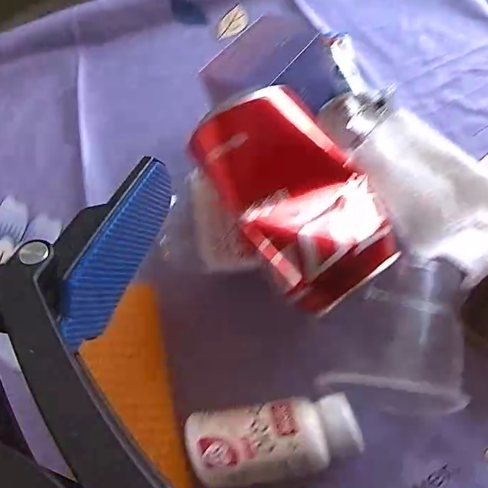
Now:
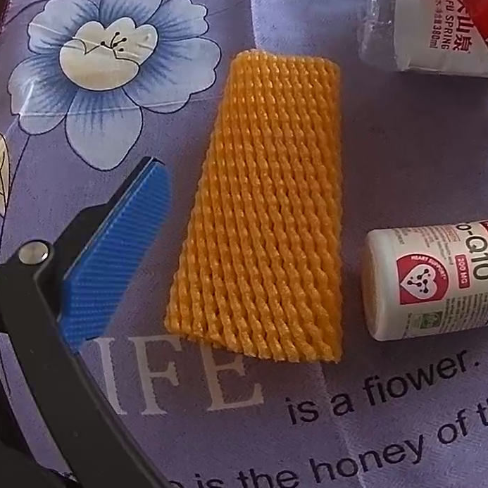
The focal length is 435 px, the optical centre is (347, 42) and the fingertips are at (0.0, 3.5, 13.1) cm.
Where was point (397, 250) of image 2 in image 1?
[197, 433]
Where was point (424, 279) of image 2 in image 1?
[218, 453]
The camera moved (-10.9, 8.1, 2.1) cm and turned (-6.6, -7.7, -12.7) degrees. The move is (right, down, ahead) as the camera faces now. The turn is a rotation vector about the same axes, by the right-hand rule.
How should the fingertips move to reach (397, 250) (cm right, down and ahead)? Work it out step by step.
Same point in image 1: (197, 433)
Lens distortion: too large to triangulate
Estimated depth ≈ 14.6 cm
Right of the camera ≈ 1.8 cm
Down from the camera ≈ 7.6 cm
From the fingertips = (right, down, depth) − fingertips = (1.8, 7.6, 14.6) − (0.0, 3.5, 13.1) = (1.8, 4.1, 1.5) cm
Between the fingers? no
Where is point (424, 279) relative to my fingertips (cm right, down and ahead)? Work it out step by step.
Same point in image 1: (218, 453)
Lens distortion: too large to triangulate
Estimated depth ≈ 13.7 cm
Right of the camera ≈ 2.8 cm
Down from the camera ≈ 8.4 cm
From the fingertips = (right, down, depth) − fingertips = (2.8, 8.4, 13.7) − (0.0, 3.5, 13.1) = (2.8, 4.9, 0.6) cm
Between the fingers? no
